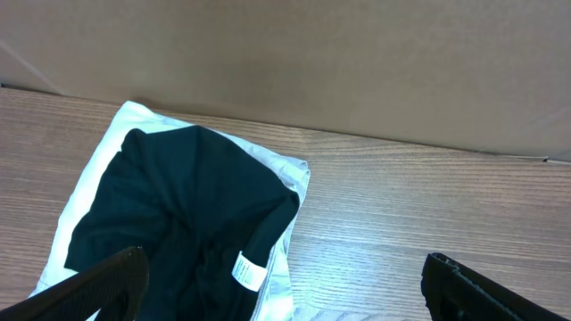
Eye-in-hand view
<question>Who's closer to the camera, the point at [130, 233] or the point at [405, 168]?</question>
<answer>Should be the point at [130, 233].</answer>
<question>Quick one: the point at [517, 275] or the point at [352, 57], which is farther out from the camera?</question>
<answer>The point at [517, 275] is the farther one.</answer>
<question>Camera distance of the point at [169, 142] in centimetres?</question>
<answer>It's roughly 30.6 cm from the lens.</answer>
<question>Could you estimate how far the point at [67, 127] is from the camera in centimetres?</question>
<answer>The depth is 42.8 cm.</answer>
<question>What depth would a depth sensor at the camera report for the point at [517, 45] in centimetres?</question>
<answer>Depth: 26.7 cm.</answer>
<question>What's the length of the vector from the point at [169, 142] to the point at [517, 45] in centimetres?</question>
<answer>They're about 35.2 cm apart.</answer>
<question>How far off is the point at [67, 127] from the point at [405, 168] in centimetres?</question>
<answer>That's roughly 51.8 cm.</answer>
